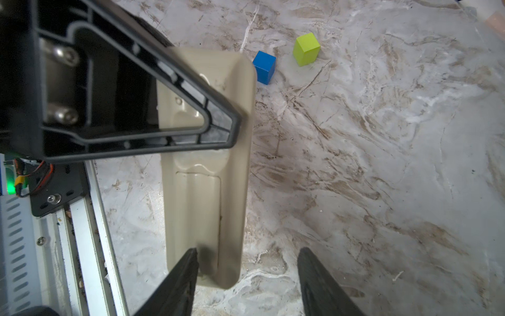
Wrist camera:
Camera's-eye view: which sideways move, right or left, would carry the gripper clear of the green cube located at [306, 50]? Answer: Left
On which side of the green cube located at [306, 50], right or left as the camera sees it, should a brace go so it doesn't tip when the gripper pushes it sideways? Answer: Right
